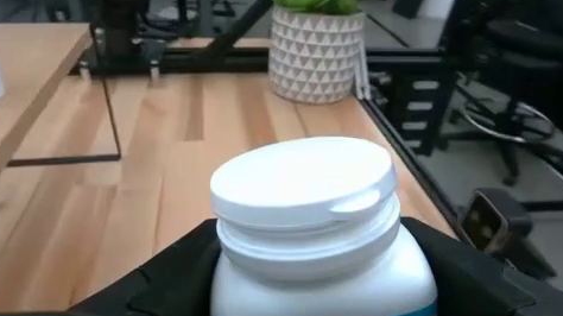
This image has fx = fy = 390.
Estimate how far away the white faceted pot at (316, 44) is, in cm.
53.9
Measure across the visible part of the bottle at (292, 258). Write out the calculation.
True size ≈ 4.4 cm
Edges: (220, 258), (424, 258)
Apparent size = 424 - 220 = 204 px
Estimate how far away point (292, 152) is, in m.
0.091
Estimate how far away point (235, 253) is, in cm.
7.5
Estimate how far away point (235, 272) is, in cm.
8.0
